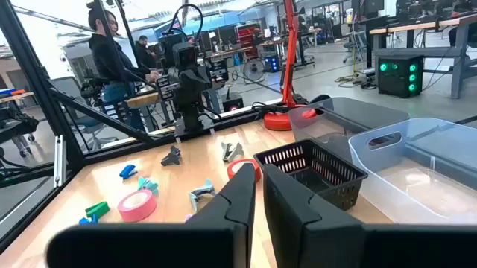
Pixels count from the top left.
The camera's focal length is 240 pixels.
Estimate the left/right move needed to align the gripper with the black basket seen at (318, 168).
=> 13.0 cm to the right
How far in front of the tool tip does the black basket sit along the approach axis, ignoring sideways offset?
=> around 27.8 cm
